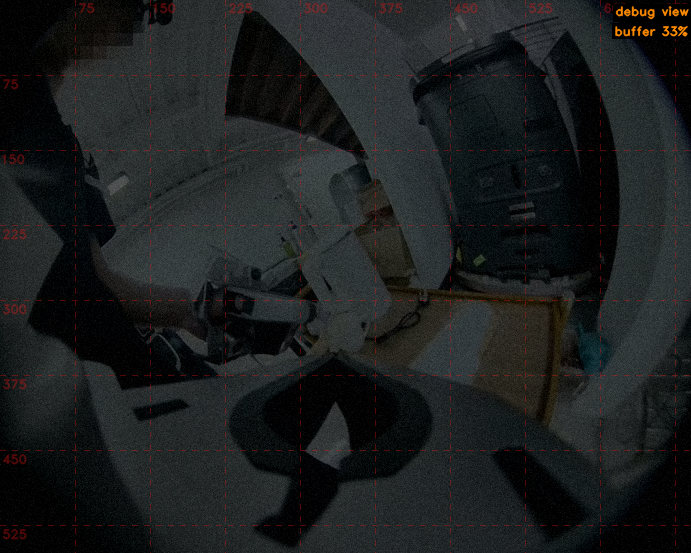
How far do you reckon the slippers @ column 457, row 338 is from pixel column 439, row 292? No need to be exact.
Approximately 161 mm.
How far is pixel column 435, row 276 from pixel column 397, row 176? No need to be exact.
516 mm
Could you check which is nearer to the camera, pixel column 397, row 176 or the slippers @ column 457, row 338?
The slippers @ column 457, row 338 are nearer the lens.
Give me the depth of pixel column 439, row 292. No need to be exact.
Looks like 401 mm.
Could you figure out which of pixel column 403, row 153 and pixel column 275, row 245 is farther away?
The more distant is pixel column 275, row 245.
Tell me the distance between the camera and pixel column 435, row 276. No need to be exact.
The depth is 799 mm.
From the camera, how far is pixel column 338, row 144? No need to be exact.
Depth: 2163 mm.
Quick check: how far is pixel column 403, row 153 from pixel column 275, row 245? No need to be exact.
approx 2846 mm
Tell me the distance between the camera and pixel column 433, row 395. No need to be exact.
Pixel column 433, row 395 sits about 61 mm away.
